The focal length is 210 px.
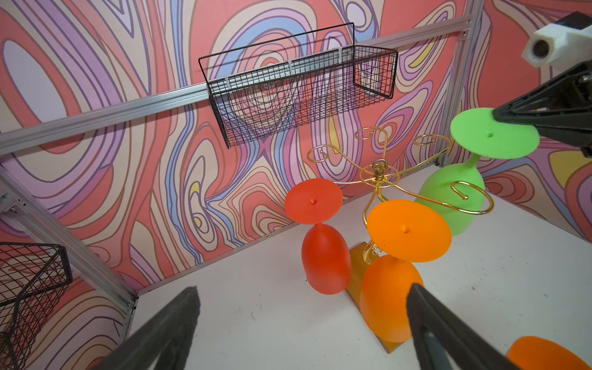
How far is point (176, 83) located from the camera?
459mm

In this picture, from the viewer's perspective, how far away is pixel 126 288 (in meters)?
0.615

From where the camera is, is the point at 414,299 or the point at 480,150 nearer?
the point at 414,299

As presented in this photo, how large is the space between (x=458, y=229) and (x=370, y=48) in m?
0.462

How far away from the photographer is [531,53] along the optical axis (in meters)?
0.257

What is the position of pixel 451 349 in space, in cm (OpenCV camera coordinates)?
(5.0, 5.1, 6.7)

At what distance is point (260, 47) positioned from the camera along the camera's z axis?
489mm

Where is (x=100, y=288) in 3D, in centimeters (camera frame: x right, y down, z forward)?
(-53.5, 27.1, 56.0)

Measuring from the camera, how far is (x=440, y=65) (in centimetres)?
67.9

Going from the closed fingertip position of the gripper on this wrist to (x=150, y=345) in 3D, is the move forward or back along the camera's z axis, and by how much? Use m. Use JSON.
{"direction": "back", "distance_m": 0.028}

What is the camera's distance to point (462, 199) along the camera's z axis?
0.247 m

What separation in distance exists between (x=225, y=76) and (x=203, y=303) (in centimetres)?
53.7

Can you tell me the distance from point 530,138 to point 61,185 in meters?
0.803

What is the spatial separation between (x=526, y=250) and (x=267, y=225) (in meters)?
0.700

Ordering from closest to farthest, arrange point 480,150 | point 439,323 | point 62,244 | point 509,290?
point 439,323, point 480,150, point 509,290, point 62,244

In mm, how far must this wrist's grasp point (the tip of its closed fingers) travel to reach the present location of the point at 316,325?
450

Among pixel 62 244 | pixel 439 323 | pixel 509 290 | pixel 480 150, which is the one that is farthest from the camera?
pixel 62 244

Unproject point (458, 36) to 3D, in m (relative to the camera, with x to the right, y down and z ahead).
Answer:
(0.502, -0.424, 0.644)

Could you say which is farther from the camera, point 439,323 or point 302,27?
point 302,27

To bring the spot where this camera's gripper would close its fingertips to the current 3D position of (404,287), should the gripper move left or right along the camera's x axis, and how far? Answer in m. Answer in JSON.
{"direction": "right", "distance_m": 0.128}

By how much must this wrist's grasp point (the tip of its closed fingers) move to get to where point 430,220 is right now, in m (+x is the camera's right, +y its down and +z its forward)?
(0.137, -0.014, 0.118)

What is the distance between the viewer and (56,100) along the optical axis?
0.398 meters

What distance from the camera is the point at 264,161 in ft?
2.024

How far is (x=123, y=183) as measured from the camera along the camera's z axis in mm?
504

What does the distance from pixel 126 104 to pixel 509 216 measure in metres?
0.997

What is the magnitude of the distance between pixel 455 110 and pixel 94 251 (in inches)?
47.43

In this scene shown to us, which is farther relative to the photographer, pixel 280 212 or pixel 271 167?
pixel 280 212
